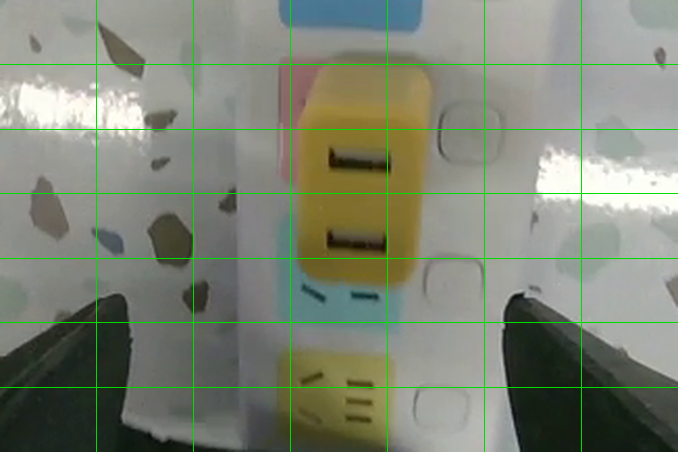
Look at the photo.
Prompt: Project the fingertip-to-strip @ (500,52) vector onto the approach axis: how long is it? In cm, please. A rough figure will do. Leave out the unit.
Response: 7

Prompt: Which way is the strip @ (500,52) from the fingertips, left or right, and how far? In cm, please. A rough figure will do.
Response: right 4

